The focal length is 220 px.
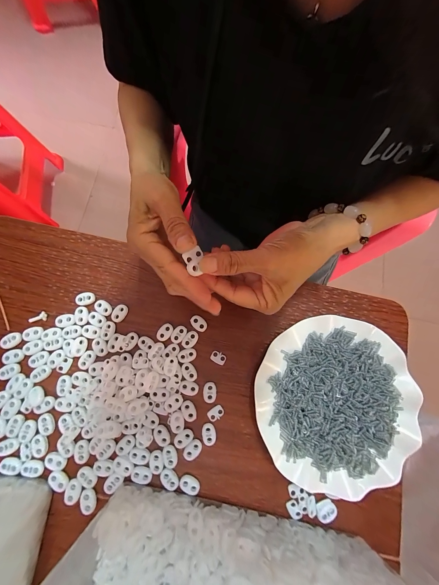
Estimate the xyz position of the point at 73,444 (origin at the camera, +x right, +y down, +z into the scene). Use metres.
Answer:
(-0.162, 0.168, 0.247)

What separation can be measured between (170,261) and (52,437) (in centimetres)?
24.3

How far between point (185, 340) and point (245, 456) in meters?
0.151

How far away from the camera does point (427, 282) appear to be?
1.491 m

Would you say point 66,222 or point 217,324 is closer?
point 217,324

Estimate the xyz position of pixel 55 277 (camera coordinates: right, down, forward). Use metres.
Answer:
(-0.212, -0.019, 0.288)

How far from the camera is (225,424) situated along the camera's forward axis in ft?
0.869

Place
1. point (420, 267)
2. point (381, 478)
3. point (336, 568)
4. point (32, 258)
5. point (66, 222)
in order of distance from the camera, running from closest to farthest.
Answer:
point (336, 568), point (381, 478), point (32, 258), point (66, 222), point (420, 267)

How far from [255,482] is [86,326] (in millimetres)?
268

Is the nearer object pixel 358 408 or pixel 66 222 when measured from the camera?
pixel 358 408

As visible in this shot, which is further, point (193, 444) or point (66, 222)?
point (66, 222)

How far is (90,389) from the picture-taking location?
0.255 metres

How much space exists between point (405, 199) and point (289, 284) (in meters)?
0.168

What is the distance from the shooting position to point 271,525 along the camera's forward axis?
23.0 centimetres

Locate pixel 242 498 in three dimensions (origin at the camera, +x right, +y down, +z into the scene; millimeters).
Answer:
(26, 232, 252)

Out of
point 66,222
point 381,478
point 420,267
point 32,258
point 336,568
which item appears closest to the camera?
point 336,568

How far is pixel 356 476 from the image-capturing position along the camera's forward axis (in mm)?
241

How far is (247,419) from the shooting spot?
26.6 cm

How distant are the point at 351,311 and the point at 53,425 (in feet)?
1.273

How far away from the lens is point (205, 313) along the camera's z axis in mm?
285

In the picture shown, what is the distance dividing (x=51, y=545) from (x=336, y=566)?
0.275 m

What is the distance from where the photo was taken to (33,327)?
269 mm

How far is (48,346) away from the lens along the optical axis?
26.4 centimetres
